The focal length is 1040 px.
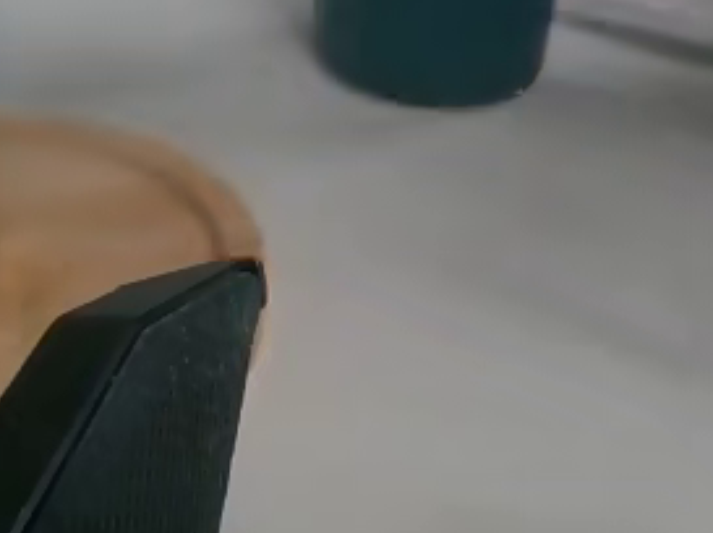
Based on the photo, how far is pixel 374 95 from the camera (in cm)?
32.2

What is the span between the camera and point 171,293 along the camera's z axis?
0.289 feet

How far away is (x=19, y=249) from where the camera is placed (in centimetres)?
23.8

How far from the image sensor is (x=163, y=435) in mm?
81

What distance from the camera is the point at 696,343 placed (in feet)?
0.773

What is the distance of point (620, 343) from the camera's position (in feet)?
0.771

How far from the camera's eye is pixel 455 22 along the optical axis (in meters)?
0.300

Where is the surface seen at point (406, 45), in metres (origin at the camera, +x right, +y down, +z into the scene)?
(0.015, -0.065, 0.303)

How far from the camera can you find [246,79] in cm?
32.7

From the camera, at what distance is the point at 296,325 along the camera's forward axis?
0.239m

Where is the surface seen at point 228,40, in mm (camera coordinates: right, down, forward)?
(-41, -74, 346)
